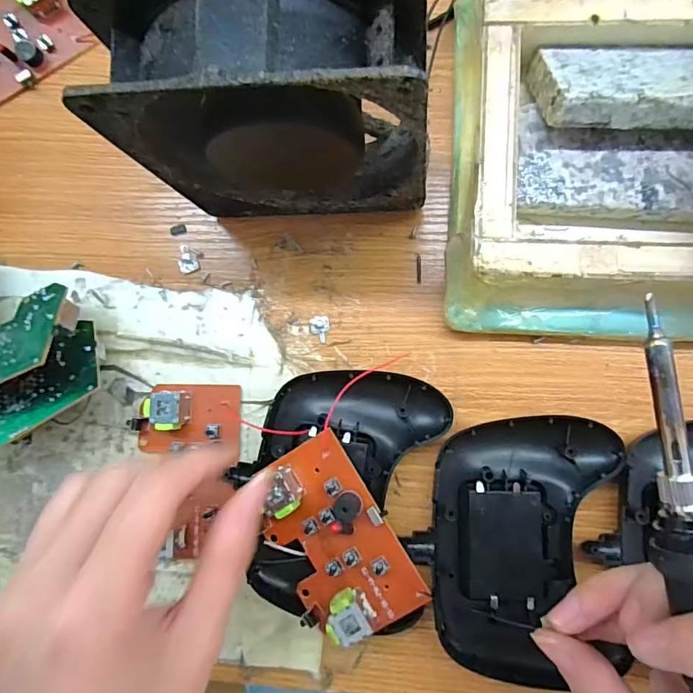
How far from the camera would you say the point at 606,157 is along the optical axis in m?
0.222

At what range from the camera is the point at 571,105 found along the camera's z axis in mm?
204

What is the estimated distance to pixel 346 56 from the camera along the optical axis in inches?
6.13

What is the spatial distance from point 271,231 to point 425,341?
4.12 inches

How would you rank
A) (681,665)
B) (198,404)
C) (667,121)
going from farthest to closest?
(198,404), (667,121), (681,665)

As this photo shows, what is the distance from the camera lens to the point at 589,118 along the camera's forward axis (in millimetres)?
207

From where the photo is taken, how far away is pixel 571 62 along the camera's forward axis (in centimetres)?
21.6

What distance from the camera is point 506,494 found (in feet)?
0.757

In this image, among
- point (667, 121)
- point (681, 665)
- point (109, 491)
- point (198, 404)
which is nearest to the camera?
point (681, 665)

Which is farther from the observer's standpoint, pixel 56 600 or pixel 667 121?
pixel 667 121

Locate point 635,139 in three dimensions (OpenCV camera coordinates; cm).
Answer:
(14.0, -10.0, 22.2)

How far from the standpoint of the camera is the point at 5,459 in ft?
0.915

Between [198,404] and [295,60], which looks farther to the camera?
[198,404]

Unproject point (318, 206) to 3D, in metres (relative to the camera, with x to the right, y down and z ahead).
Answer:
(-0.015, -0.077, 0.263)

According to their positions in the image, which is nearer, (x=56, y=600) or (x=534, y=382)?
(x=56, y=600)

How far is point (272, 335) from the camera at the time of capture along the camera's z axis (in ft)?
0.864

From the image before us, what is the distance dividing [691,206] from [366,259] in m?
0.160

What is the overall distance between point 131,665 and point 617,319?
0.238 meters

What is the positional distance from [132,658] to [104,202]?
239 millimetres

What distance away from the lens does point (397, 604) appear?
225 mm

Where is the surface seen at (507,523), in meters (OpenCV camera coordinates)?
(0.079, 0.087, 0.232)

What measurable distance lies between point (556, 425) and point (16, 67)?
14.47 inches

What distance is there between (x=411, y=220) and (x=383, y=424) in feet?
0.363
